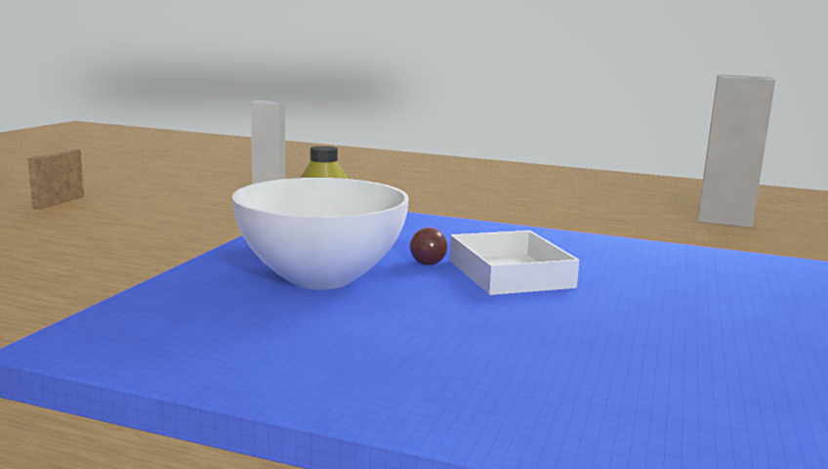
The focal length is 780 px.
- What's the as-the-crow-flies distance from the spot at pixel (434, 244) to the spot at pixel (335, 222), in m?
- about 0.158 metres
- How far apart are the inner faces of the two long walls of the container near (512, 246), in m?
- about 0.089 metres
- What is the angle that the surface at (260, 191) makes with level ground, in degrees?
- about 85 degrees
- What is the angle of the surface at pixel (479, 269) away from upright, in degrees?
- about 0 degrees
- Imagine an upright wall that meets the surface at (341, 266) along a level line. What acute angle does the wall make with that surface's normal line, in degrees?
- about 53 degrees
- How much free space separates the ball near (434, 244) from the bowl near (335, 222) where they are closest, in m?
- about 0.034 metres
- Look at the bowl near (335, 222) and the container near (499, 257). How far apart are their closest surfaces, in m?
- about 0.073 metres
